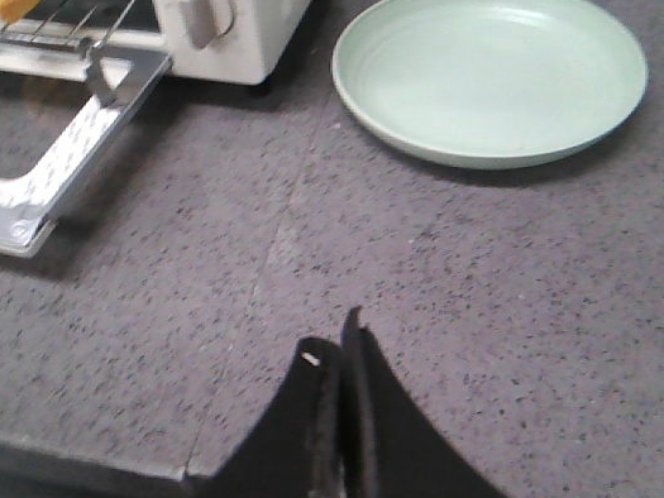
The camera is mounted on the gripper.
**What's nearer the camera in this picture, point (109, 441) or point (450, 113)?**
point (109, 441)

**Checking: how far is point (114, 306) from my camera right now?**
approximately 32.4 centimetres

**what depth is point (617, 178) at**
approximately 36.3 centimetres

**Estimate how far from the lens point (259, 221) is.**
approximately 35.6 centimetres

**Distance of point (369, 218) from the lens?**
approximately 35.4 centimetres

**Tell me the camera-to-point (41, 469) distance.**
approximately 29.7 centimetres

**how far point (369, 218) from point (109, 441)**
approximately 17.4 centimetres

